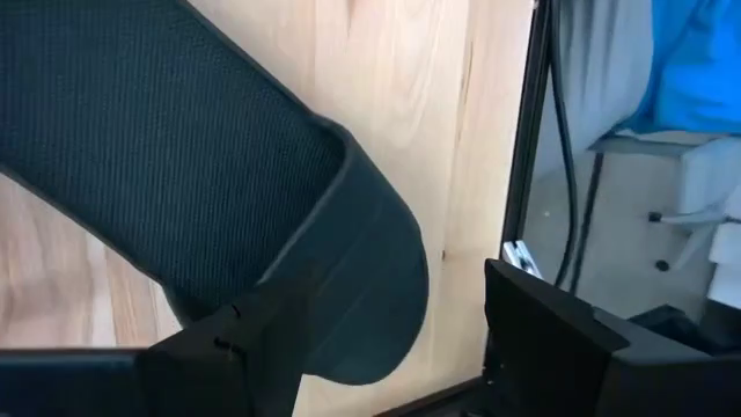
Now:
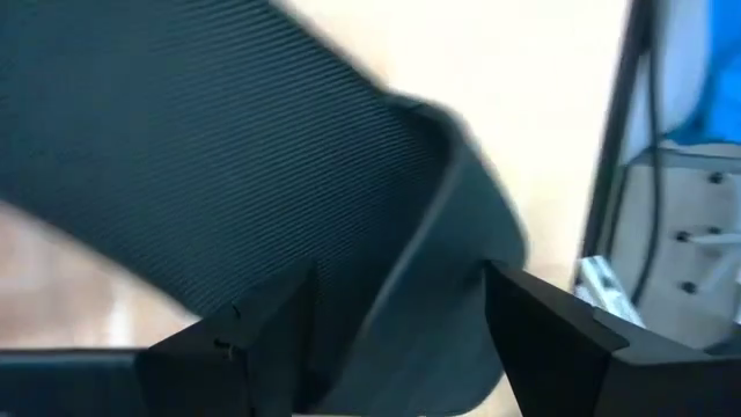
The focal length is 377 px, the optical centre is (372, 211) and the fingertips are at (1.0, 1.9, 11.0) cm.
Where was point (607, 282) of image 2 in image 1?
[523, 261]
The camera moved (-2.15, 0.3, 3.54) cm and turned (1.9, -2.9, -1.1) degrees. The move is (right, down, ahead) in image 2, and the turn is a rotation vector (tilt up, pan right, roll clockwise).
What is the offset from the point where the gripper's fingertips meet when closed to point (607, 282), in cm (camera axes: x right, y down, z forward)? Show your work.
Match in image 1: (523, 261)
Lens distortion: small
With the camera's turn undone = (523, 261) rotated by (-1.9, 2.9, 1.1) degrees = (545, 278)
Parallax in x = 545 - 607 = -62 px
Pixels from centre = 545 - 372 = 173 px
Depth = (focal length × move right - pixels from centre × move ahead) / parallax = (377 × (-2.15) - 173 × 3.54) / (-62) = (-810.55 - 612.42) / (-62) = -1422.97 / (-62) = 23.0 cm
Right of the camera = (x - centre x) × depth / focal length = (607 - 372) × 23.0 / 377 = 14.3 cm
Down from the camera = (y - centre y) × depth / focal length = (282 - 211) × 23.0 / 377 = 4.3 cm
Offset = (right, down, depth) - fingertips = (14.3, 4.3, 23.0) - (1.0, 1.9, 11.0) = (13.3, 2.4, 12.0) cm
Would the fingertips close on that exact spot? no
